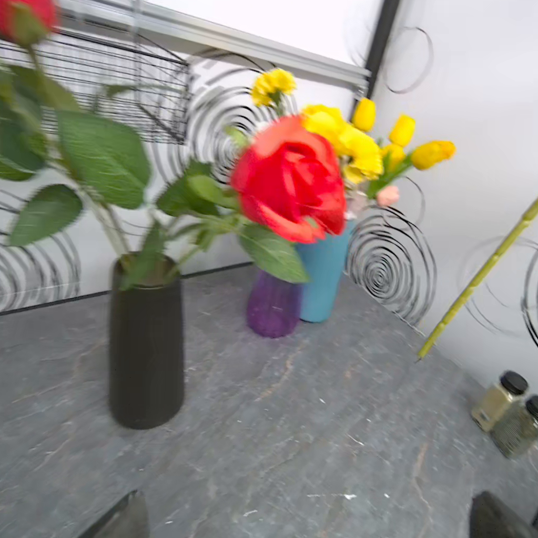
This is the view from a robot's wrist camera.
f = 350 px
Measured only along the gripper's pointing direction, how far away from the fingertips is the black vase near [148, 322]?
1) 26.3 cm
2) 42.8 cm

1)

In this picture, the black vase near [148, 322] is left of the gripper or right?
1) right
2) left

2)

